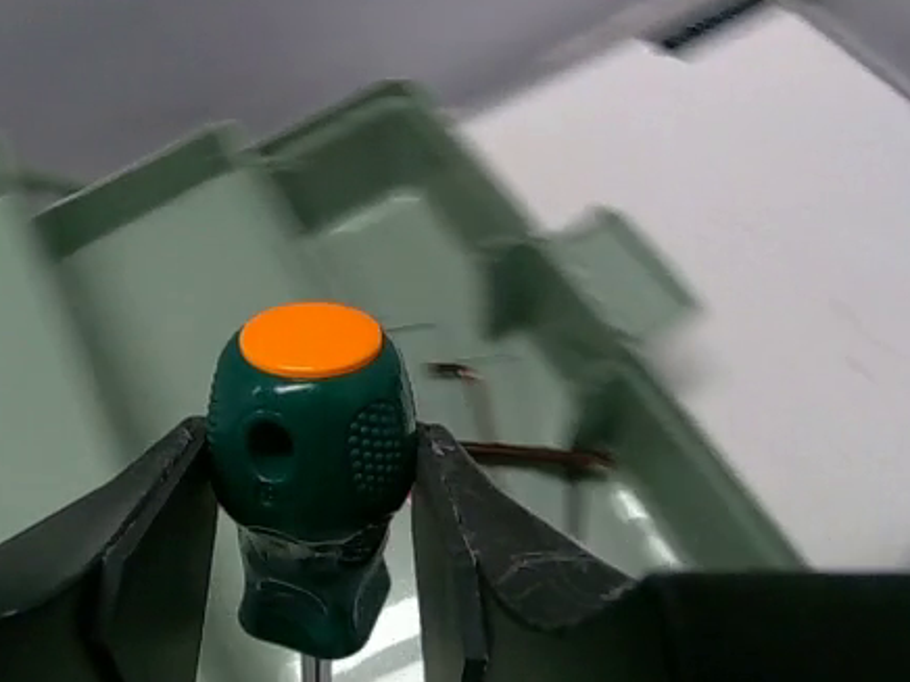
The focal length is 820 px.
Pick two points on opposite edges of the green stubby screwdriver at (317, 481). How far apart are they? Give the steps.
Real size ~ 6.1 cm
Endpoints: (296, 306), (339, 658)
Size in pixels = sqrt((339 - 296)**2 + (658 - 306)**2) = 355 px
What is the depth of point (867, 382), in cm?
53.5
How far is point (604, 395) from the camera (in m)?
0.491
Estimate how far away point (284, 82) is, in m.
0.601
